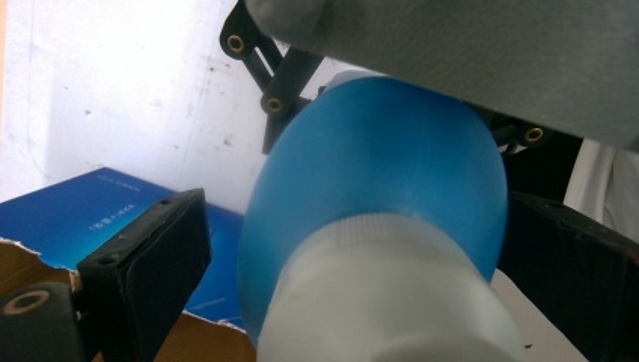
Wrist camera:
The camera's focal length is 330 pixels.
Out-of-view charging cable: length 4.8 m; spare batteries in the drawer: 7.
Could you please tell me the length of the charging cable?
The charging cable is 4.8 m long.
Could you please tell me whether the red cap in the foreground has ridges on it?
The cap in the foreground is actually white rather than red, and it does have fine ridges.
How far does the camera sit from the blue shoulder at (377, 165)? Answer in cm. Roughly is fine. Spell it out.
Six centimetres
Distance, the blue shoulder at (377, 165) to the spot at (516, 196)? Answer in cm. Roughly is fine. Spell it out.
Five centimetres
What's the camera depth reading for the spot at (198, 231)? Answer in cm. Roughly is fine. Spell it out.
Nine centimetres
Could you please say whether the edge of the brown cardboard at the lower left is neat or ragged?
The edge of the cardboard looks ragged.
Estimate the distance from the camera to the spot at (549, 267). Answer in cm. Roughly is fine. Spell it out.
Eight centimetres
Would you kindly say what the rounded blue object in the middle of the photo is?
It is a bottle.
